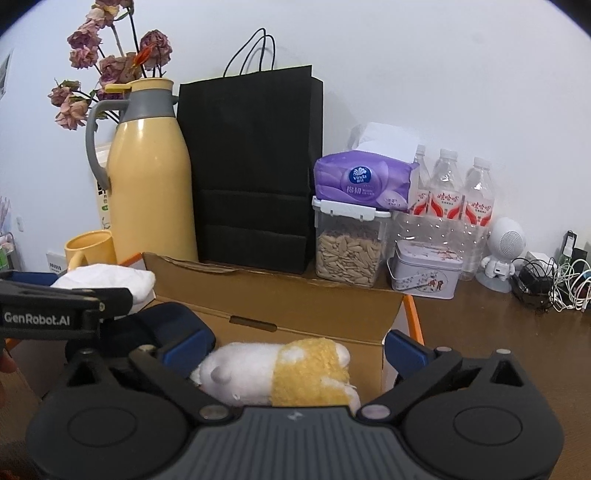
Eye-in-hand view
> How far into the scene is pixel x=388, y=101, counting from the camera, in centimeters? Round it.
41 centimeters
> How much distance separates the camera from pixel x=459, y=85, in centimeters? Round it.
35 centimeters
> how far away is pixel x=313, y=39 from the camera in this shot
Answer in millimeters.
385 millimeters
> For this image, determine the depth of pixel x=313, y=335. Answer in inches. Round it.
12 inches
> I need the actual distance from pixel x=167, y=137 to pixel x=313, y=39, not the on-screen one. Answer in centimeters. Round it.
33 centimeters
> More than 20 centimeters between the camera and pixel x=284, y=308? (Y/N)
Y
